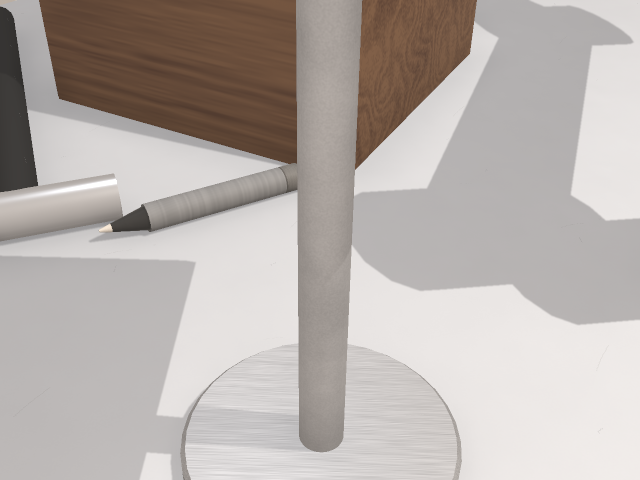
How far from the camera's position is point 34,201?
1.390 ft

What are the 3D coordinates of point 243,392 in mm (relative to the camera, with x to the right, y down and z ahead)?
(-33, 65, 333)

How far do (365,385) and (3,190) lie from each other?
23.6 cm

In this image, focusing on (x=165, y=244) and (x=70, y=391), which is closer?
(x=70, y=391)

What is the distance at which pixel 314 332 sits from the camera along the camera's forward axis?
10.68 inches

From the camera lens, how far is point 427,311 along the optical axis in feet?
1.279

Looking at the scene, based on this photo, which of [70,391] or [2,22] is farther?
[2,22]

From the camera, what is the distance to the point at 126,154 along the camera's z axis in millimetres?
515

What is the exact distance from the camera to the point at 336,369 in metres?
0.283

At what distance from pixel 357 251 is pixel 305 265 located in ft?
0.575

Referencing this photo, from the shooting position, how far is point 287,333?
375 mm

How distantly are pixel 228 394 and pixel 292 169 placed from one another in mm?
177

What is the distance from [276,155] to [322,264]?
26.5cm

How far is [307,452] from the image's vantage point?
1.009ft

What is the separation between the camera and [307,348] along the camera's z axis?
27.8 centimetres

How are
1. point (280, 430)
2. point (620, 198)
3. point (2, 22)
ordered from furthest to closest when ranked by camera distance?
1. point (2, 22)
2. point (620, 198)
3. point (280, 430)

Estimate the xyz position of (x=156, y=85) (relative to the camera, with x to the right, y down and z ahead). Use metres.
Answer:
(-0.111, -0.105, 0.528)

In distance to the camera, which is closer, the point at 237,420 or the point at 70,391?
the point at 237,420

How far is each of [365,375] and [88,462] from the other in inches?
4.75

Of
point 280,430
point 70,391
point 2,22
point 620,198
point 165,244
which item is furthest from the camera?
point 2,22

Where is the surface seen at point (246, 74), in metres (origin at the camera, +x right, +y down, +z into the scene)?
(-0.046, -0.103, 0.486)

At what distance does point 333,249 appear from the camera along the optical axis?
250mm

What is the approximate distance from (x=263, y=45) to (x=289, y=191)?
0.089 meters
